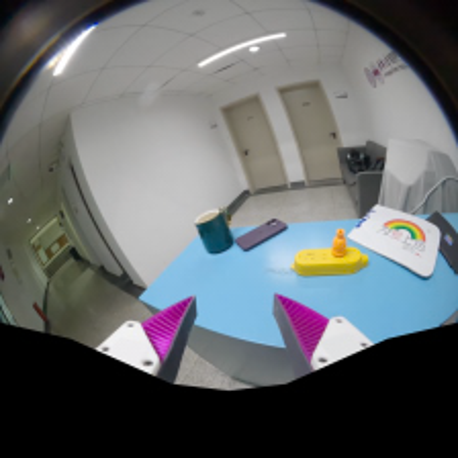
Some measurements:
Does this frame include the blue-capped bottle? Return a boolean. false
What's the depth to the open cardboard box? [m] not in the image
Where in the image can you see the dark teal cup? (213, 232)
